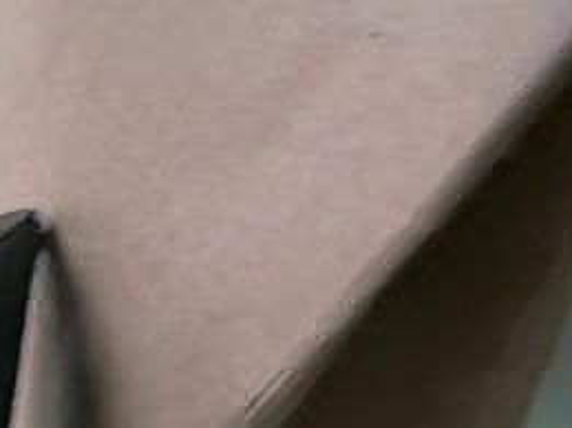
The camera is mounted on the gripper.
Query: Camera distance of pixel <54, 9>? Answer in a sentence.
Result: Looking through the camera, pixel <54, 9> is about 101 millimetres away.
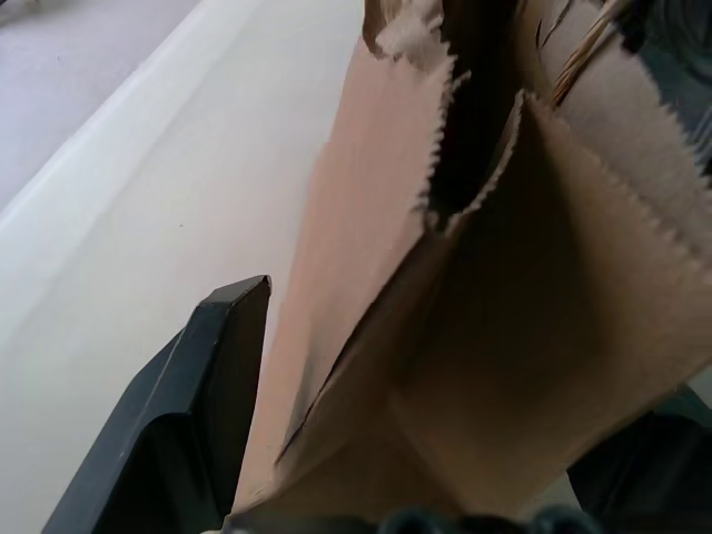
Query: Camera distance of pixel <5, 290>? Answer in a sentence.
Result: Looking through the camera, pixel <5, 290> is about 179 millimetres away.
